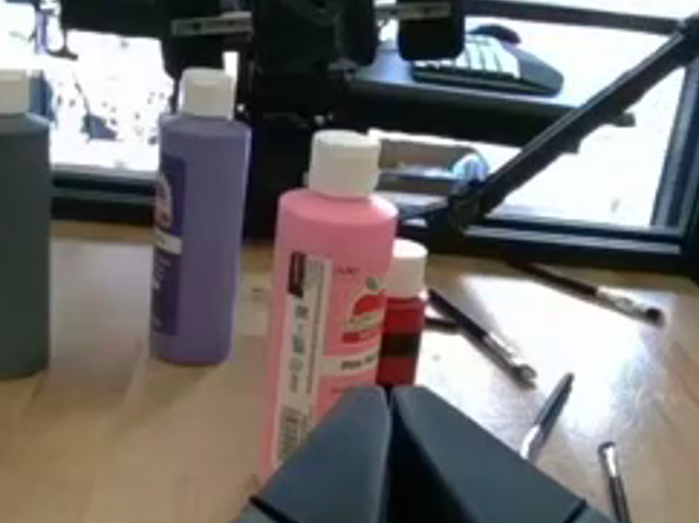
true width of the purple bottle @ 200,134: 5cm
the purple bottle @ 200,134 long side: 17cm
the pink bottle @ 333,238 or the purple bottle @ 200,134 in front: The pink bottle
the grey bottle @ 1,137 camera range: 46cm
